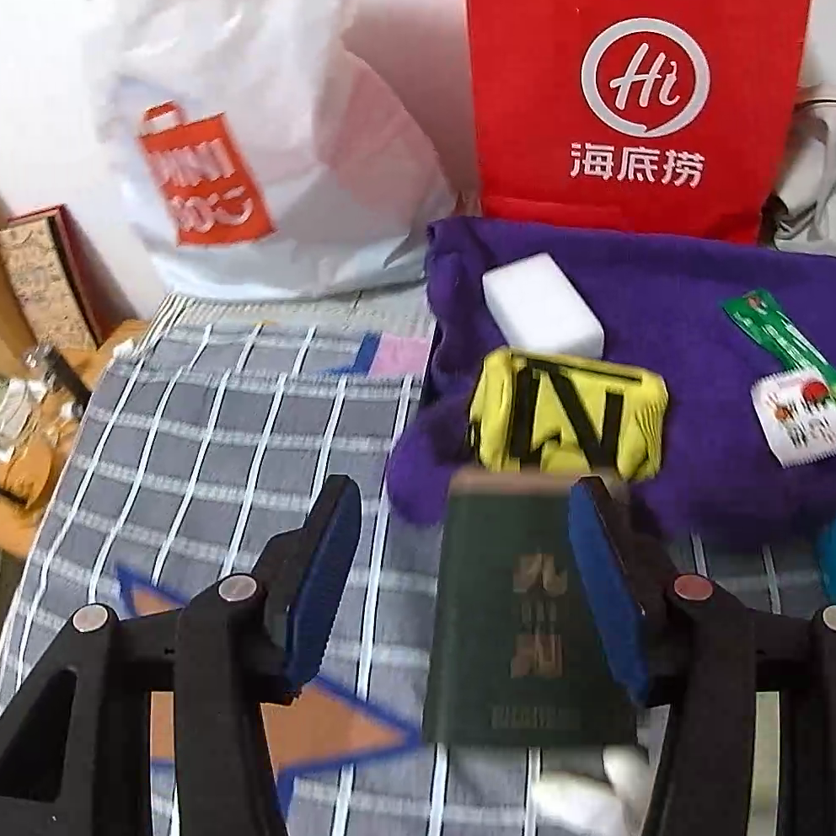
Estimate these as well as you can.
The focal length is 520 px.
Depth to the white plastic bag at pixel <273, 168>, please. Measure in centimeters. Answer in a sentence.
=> Along the camera's viewing axis, the white plastic bag at pixel <273, 168> is 26.3 cm out.
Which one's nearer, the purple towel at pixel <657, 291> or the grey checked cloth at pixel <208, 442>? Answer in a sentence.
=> Of the purple towel at pixel <657, 291> and the grey checked cloth at pixel <208, 442>, nearest the camera position is the grey checked cloth.
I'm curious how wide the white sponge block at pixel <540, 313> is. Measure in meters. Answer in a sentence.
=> The estimated width of the white sponge block at pixel <540, 313> is 0.054 m.
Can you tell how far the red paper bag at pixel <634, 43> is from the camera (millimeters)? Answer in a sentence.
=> The depth of the red paper bag at pixel <634, 43> is 264 mm.
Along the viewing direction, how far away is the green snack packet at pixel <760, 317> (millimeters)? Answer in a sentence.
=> The depth of the green snack packet at pixel <760, 317> is 343 mm.
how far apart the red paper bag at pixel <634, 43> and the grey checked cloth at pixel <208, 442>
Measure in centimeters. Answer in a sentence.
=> Measured in 3D, the distance from the red paper bag at pixel <634, 43> to the grey checked cloth at pixel <208, 442> is 36.7 cm.
